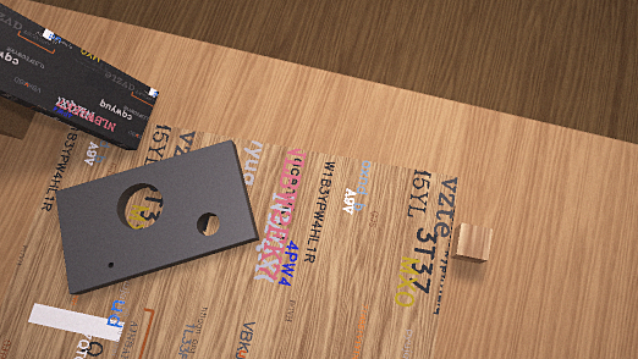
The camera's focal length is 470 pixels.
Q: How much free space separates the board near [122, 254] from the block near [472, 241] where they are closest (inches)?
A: 7.2
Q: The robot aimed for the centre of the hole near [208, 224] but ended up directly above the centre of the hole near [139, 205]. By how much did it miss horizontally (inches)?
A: 2.7
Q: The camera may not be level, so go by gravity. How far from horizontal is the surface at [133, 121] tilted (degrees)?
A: 56
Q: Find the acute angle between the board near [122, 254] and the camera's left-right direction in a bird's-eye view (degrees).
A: 16
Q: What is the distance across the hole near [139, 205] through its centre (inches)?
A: 1.8
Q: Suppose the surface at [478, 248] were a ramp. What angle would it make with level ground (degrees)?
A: 0
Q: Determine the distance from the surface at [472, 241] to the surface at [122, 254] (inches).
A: 12.6
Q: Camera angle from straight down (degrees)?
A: 16
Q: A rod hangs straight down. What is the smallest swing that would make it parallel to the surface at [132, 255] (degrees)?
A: 90
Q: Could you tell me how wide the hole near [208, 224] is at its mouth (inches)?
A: 0.9
